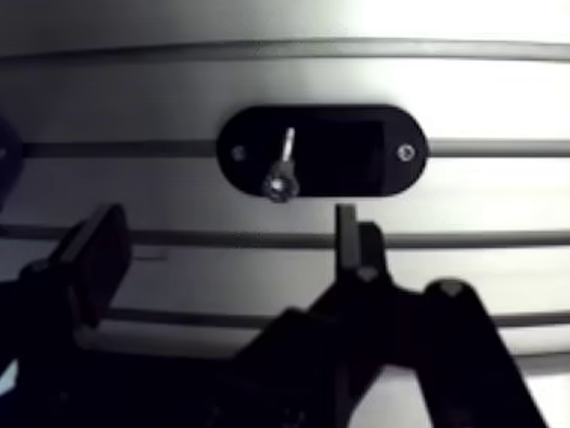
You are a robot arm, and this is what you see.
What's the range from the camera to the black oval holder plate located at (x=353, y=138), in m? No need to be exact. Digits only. 0.28
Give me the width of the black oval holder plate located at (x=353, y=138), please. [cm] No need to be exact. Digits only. 4
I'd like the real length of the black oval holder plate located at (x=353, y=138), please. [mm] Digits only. 104
